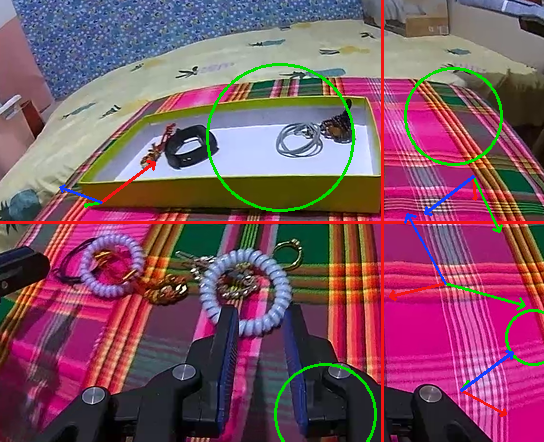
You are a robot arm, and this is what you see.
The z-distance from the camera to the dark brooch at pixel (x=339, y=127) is 11.0 inches.
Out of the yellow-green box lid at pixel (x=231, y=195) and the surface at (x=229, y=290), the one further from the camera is the yellow-green box lid at pixel (x=231, y=195).
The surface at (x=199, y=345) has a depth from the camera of 3.5 inches.
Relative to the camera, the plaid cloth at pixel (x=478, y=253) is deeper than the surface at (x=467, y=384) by 2.3 inches.
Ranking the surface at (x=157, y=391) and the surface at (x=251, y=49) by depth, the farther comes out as the surface at (x=251, y=49).
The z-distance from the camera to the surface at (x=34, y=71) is 40.2 inches.
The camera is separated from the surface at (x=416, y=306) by 6.0 inches.
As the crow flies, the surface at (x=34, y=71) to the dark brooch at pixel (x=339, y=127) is 64.3 inches.
